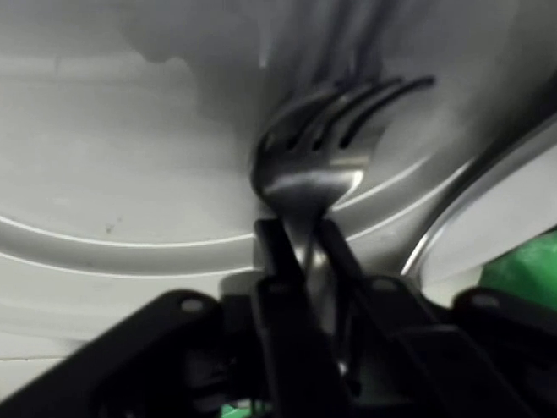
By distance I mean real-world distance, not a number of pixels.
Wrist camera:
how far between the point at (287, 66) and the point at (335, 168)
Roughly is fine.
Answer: I'd say 3 cm.
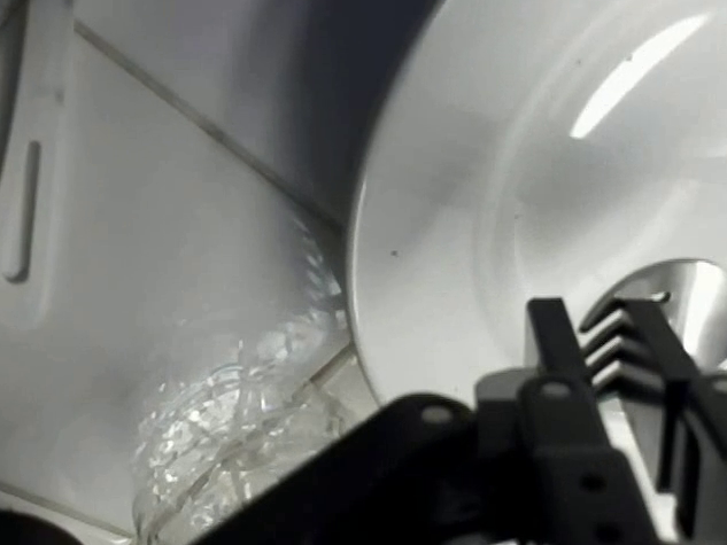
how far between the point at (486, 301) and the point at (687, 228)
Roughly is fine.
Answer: I'd say 6 cm.
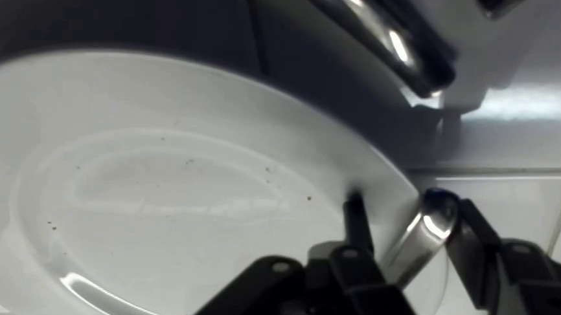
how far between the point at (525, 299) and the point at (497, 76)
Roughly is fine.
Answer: I'd say 8 cm.
